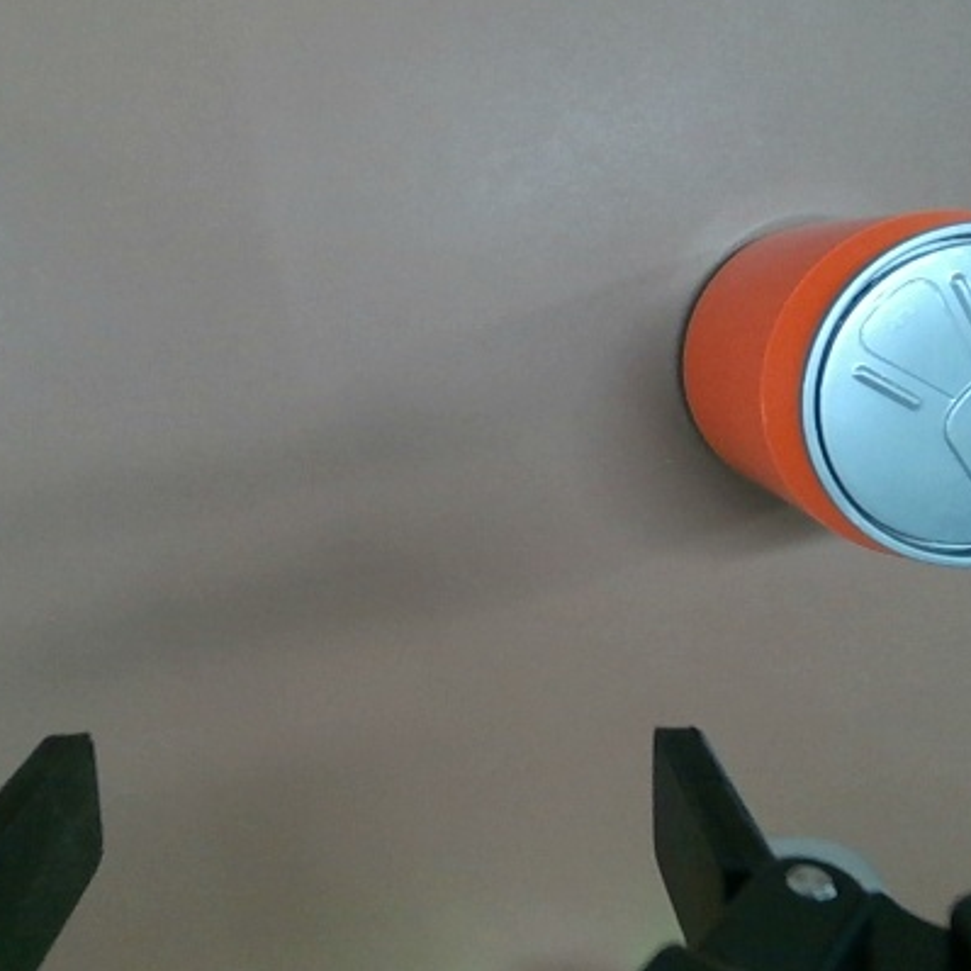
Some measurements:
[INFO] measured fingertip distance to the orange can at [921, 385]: 379 mm
